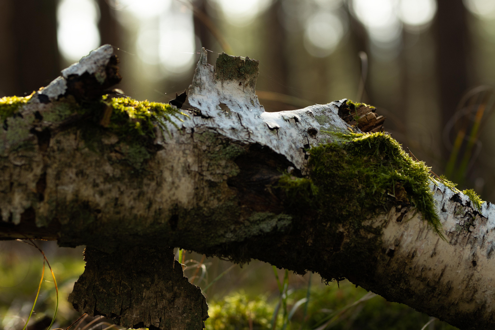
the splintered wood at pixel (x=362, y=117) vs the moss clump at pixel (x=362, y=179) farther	the splintered wood
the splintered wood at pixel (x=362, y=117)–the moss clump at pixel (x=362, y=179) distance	74 mm
